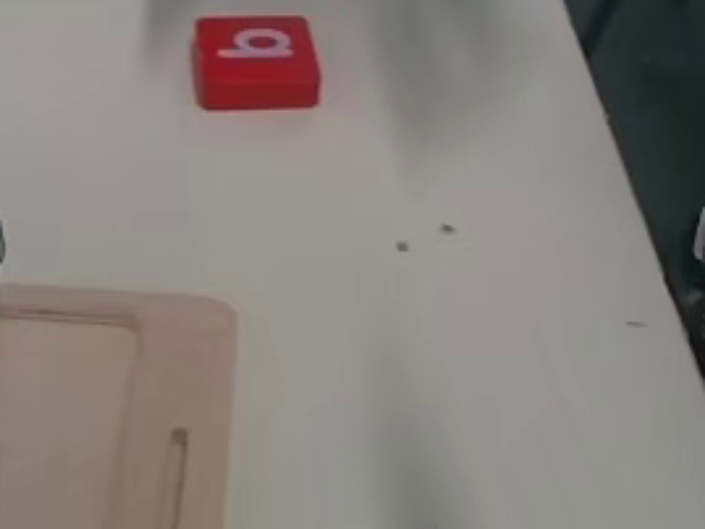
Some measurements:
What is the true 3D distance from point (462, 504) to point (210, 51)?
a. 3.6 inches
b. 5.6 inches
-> b
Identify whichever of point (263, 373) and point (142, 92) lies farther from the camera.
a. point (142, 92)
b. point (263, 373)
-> a
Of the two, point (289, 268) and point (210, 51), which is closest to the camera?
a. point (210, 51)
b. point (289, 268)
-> b
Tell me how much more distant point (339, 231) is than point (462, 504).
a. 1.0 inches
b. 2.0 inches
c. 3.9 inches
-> b
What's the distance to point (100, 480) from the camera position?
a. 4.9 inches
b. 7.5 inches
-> b
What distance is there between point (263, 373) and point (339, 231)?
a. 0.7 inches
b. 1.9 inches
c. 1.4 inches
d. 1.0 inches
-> b
